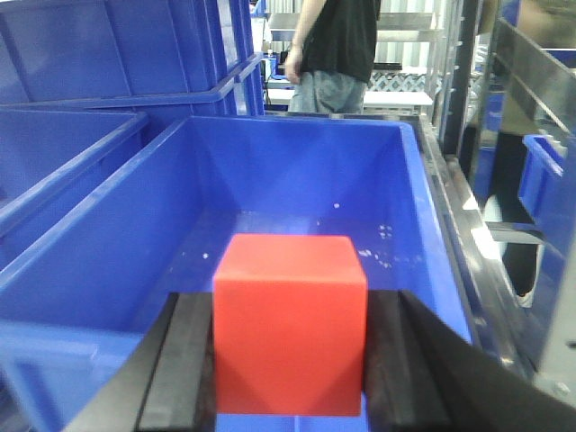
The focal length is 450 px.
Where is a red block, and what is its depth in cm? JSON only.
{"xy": [290, 325], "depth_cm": 10.1}
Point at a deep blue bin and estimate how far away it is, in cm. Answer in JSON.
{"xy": [136, 234], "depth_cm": 53.8}
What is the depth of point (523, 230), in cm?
105.7
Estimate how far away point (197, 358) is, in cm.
8.9
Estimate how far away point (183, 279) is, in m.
0.61
